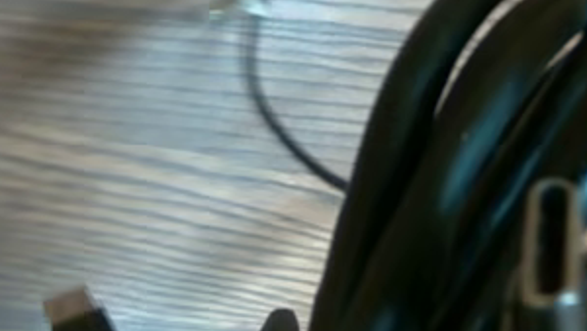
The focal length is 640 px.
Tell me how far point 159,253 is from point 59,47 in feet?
0.302

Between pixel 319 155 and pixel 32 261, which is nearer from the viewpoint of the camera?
pixel 32 261

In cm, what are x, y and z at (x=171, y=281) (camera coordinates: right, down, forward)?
(-5.1, 4.8, 27.7)

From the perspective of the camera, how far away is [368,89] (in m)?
0.286

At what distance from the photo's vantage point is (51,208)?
0.259m

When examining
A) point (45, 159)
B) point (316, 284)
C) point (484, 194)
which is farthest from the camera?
point (316, 284)

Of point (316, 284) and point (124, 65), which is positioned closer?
point (124, 65)

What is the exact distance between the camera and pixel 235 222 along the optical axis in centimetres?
28.0

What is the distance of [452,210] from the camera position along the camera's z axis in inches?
2.77

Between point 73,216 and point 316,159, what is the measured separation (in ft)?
0.338

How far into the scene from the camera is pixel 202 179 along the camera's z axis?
0.272 metres

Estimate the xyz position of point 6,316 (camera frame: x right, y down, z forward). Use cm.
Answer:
(-11.2, 5.9, 26.1)

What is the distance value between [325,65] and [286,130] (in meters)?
0.033

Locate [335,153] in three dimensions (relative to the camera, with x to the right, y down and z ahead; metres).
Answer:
(0.019, -0.006, 0.287)

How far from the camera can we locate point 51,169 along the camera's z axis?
0.256 m

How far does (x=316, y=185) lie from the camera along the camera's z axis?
287 mm

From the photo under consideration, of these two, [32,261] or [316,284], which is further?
[316,284]

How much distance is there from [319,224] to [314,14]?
0.307ft

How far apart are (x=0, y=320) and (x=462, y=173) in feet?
0.787

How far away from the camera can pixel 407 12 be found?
0.935 ft

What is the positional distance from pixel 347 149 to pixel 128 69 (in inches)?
3.96

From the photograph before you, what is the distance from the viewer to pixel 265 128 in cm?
27.6

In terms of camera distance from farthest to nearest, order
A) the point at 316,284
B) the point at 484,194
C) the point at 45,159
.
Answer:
the point at 316,284 > the point at 45,159 > the point at 484,194
